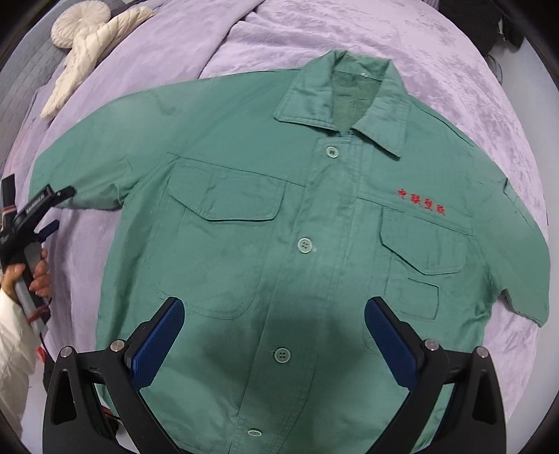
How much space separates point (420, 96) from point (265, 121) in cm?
28.9

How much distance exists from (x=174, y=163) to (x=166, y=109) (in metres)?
0.114

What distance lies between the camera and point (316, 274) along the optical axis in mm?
224

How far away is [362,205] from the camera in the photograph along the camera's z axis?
0.763 ft

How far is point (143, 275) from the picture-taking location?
23.3cm

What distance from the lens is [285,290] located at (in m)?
0.219

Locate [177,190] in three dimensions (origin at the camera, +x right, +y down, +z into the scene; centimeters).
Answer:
(-12.6, -6.1, 25.3)

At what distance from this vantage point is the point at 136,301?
0.227 m

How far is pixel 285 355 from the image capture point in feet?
0.651

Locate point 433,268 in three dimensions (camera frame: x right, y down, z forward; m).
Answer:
(0.199, 0.039, 0.216)

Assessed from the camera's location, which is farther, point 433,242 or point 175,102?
point 175,102

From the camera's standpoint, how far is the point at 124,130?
270 mm

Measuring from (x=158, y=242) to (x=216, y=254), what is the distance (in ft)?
0.267

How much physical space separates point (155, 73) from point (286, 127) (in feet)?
1.051

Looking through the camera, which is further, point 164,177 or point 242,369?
point 164,177

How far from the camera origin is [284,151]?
0.815 ft

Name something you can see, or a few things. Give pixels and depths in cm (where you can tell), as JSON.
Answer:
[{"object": "cream padded jacket", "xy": [87, 45]}, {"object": "purple blanket", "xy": [314, 38]}, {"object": "green button-up shirt", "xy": [280, 217], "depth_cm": 24.2}]
